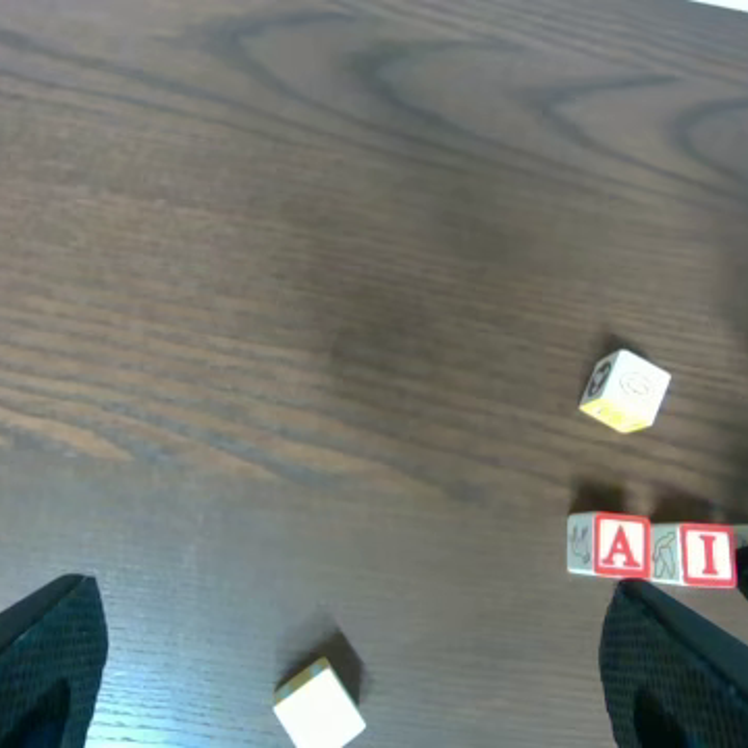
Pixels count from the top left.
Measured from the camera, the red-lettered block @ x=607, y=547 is 32.5cm away.
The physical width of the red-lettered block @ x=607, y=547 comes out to 3.8cm.
